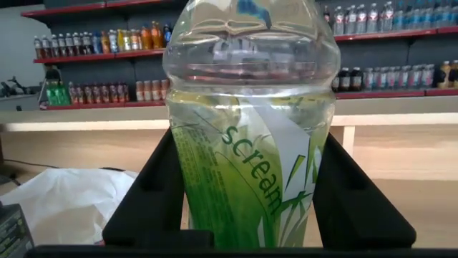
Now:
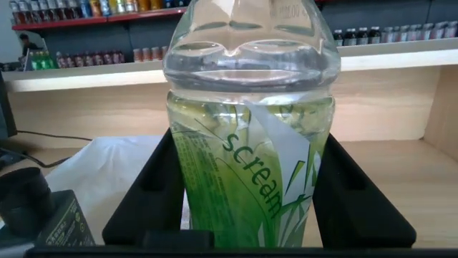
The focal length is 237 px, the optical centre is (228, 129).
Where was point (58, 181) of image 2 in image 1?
[14, 198]
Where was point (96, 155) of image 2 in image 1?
[47, 180]
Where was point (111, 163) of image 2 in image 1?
[59, 187]
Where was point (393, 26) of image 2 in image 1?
[373, 67]
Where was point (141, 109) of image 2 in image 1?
[106, 143]
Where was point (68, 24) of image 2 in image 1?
[81, 59]
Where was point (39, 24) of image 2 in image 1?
[57, 58]
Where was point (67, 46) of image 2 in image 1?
[78, 78]
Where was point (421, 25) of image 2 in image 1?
[399, 67]
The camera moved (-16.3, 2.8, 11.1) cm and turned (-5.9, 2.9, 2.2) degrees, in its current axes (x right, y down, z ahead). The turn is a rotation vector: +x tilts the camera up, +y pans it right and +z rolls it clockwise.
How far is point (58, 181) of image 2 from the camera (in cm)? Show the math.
In image 1: (14, 198)
Lens distortion: small
Corrected for the turn = (14, 198) rotated by (5.9, -2.9, -2.2) degrees = (0, 183)
Shift in x = 0 - 58 = -58 px
Pixels from centre = 0 - 228 = -228 px
Depth = (focal length * move right - pixels from centre * move ahead) / shift = (237 * (-16.3) - (-228) * 11.1) / (-58) = (-3863.1 - (-2530.8)) / (-58) = -1332.3 / (-58) = 23.0 cm
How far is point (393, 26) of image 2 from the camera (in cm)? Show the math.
In image 1: (373, 67)
Lens distortion: small
Corrected for the turn = (373, 67) rotated by (5.9, -2.9, -2.2) degrees = (359, 37)
Shift in x = 359 - 393 = -34 px
Pixels from centre = 359 - 228 = 131 px
Depth = (focal length * move right - pixels from centre * move ahead) / shift = (237 * (-16.3) - 131 * 11.1) / (-34) = (-3863.1 - 1454.1) / (-34) = -5317.2 / (-34) = 156.4 cm
